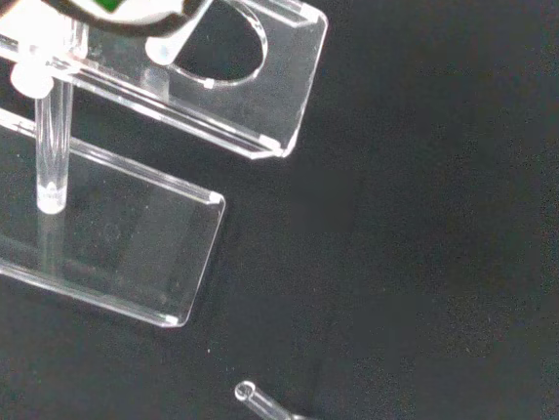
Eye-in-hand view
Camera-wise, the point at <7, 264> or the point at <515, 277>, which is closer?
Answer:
The point at <7, 264>.
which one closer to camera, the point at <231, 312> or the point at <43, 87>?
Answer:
The point at <43, 87>.
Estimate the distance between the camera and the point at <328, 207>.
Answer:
44.3 cm.
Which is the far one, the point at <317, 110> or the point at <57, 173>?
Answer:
The point at <317, 110>.
